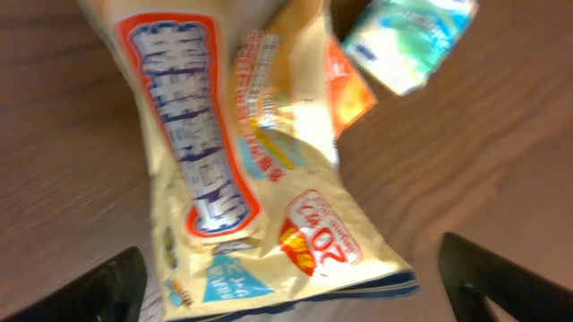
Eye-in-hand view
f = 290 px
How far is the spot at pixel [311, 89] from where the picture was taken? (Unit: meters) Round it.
Around 0.15 meters.
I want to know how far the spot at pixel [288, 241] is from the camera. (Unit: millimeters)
Looks like 138 millimeters.
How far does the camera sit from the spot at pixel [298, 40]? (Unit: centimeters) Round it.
It's about 14 centimeters away.
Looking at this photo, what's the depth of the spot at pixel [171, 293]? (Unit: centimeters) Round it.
It's 15 centimeters away.
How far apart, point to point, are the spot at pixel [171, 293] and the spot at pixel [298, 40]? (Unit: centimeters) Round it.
Best guess: 14 centimeters.
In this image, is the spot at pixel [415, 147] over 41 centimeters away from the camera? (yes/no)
no
